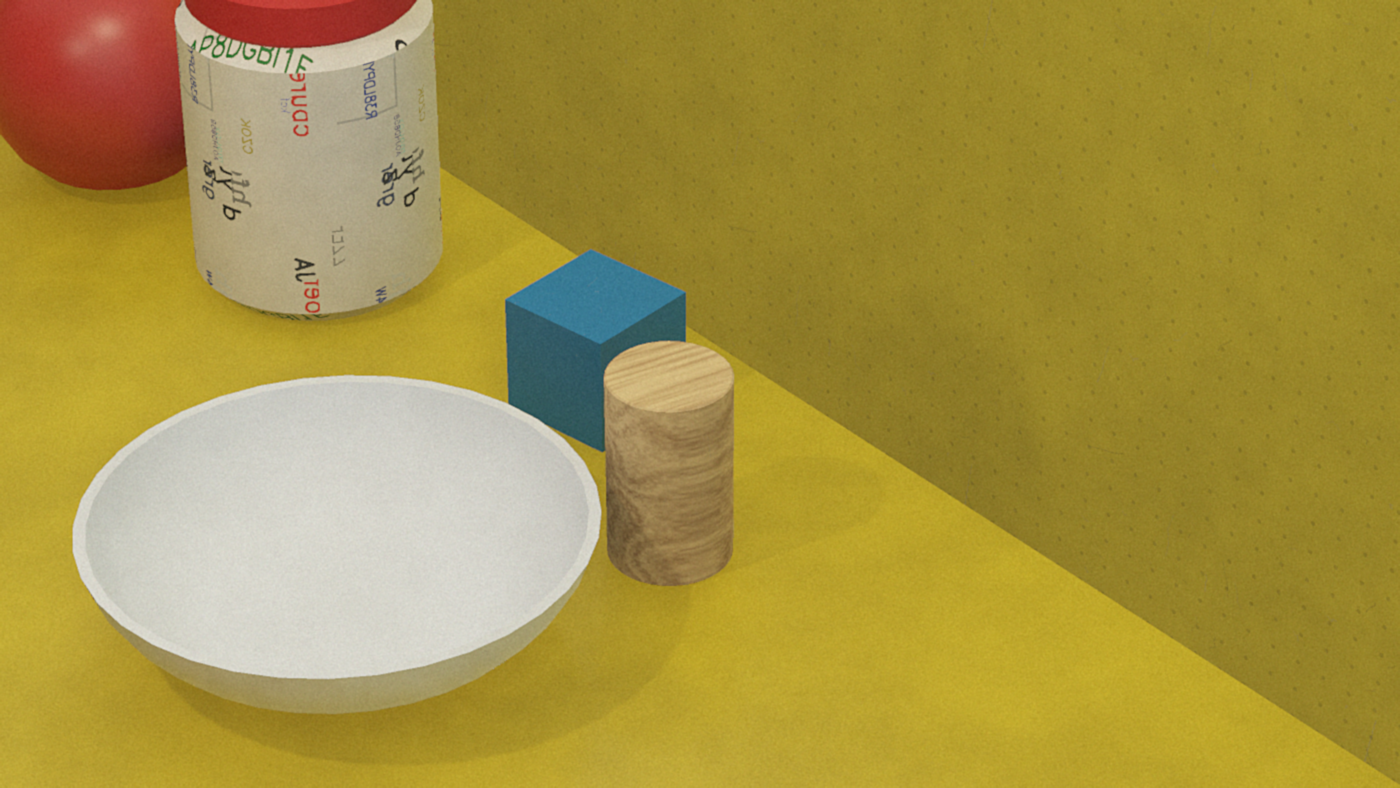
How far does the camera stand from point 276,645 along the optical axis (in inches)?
36.64

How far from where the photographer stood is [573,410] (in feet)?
3.31

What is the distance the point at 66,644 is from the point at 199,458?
0.201 ft

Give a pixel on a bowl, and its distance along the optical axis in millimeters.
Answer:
(337, 541), 968 millimeters

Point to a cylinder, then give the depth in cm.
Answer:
(669, 462), 93.7 cm

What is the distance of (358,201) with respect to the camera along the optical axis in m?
1.04

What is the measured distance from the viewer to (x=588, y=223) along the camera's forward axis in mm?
1612

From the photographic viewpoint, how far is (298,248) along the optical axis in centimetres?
104.5

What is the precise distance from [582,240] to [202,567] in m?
0.68

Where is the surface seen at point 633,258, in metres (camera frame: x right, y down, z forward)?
(-0.028, -0.057, 1.594)

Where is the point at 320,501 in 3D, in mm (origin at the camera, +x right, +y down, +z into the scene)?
(-98, 28, 975)

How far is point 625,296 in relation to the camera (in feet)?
3.31

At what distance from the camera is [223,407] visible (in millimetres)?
969

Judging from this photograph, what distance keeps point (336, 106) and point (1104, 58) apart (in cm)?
37.8

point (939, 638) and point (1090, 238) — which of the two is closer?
point (939, 638)

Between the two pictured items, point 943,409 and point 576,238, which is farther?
point 576,238

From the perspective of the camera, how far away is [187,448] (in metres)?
0.96

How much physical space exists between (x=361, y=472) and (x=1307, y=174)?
16.15 inches

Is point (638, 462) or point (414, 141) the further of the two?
point (414, 141)
